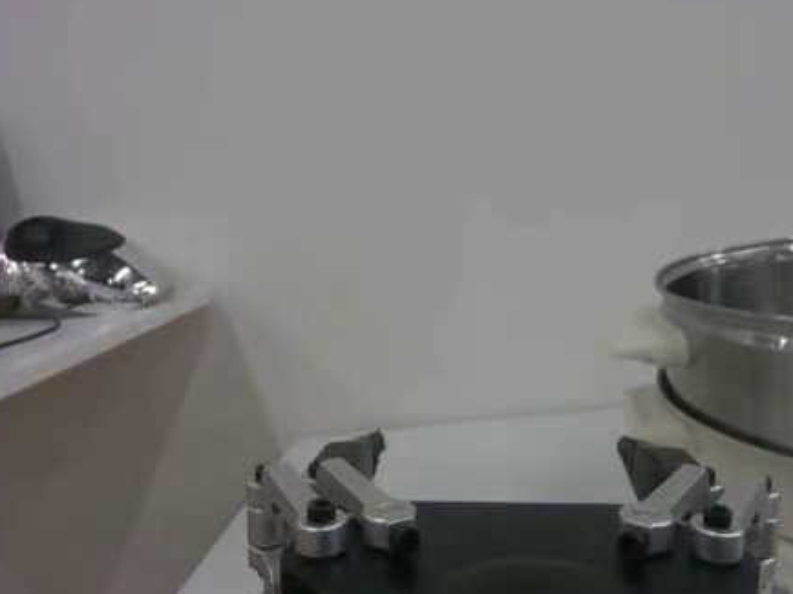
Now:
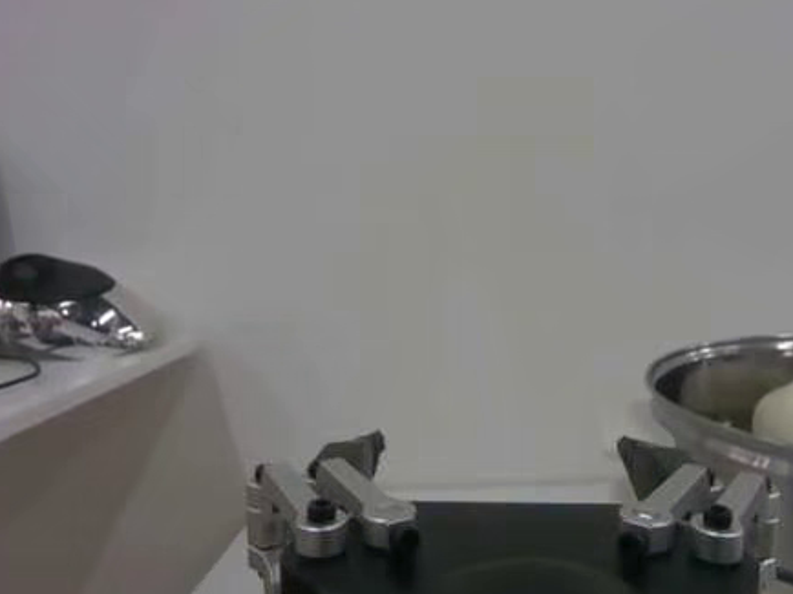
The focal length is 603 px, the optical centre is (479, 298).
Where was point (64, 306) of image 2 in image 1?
[78, 264]
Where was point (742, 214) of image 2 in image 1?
[752, 125]
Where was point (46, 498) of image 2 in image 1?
[83, 455]
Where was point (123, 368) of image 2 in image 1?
[140, 319]
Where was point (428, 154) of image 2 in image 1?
[426, 86]
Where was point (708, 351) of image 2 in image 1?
[719, 257]
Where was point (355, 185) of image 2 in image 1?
[354, 124]
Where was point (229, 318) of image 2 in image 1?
[241, 268]
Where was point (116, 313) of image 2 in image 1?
[129, 269]
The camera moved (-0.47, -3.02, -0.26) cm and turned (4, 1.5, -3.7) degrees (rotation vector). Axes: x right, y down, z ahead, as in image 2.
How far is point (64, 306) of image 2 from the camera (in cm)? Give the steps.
In image 1: (78, 264)
Lens distortion: small
Corrected for the turn = (78, 264) rotated by (-4, -1.5, 3.7) degrees = (58, 279)
Parallax in y = 279 - 306 = -27 px
Pixels from centre = 279 - 298 = -19 px
Depth = (focal length * move down - pixels from centre * move ahead) / parallax = (603 * (-3.02) - (-19) * (-0.26)) / (-27) = (-1821.06 - 4.94) / (-27) = -1826 / (-27) = 67.6 cm
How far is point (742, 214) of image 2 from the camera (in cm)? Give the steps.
In image 1: (752, 125)
Lens distortion: small
Corrected for the turn = (752, 125) rotated by (-4, -1.5, 3.7) degrees = (738, 188)
Parallax in y = 188 - 214 = -26 px
Pixels from centre = 188 - 298 = -110 px
Depth = (focal length * move down - pixels from centre * move ahead) / parallax = (603 * (-3.02) - (-110) * (-0.26)) / (-26) = (-1821.06 - 28.6) / (-26) = -1849.66 / (-26) = 71.1 cm
